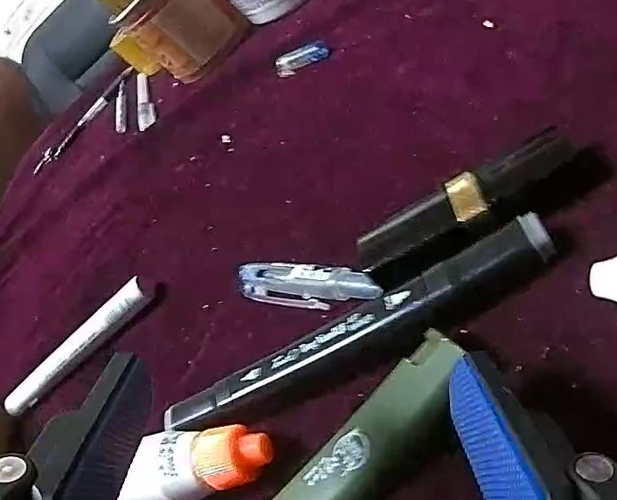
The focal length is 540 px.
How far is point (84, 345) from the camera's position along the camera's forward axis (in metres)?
0.27

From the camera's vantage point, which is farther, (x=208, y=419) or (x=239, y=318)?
(x=239, y=318)

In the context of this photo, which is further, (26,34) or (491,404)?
(26,34)

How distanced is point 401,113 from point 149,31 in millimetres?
242

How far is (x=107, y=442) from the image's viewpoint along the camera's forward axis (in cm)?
9.0

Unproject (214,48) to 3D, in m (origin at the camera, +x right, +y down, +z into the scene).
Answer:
(-0.071, -0.152, 0.383)

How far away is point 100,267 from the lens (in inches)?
13.03

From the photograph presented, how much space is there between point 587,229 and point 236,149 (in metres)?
0.20

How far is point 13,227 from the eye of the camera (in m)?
0.55

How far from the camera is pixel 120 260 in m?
0.32

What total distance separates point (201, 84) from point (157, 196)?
10.8 centimetres

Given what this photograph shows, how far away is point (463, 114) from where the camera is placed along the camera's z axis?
192 millimetres

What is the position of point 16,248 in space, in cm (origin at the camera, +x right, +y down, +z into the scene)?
(-29.9, 0.1, 49.6)

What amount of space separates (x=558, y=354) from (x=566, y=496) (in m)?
0.06

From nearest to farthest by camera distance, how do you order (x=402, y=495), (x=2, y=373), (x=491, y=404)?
(x=491, y=404), (x=402, y=495), (x=2, y=373)

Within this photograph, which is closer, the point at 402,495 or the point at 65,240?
the point at 402,495

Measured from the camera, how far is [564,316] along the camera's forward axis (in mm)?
129

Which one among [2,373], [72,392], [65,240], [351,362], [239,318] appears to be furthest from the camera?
[65,240]

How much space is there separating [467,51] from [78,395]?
25.6 cm

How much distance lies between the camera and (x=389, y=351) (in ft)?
0.52

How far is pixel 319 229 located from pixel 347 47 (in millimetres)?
120

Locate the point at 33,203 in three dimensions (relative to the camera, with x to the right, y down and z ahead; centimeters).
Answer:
(-30.6, -4.9, 54.5)

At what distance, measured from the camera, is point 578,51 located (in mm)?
168
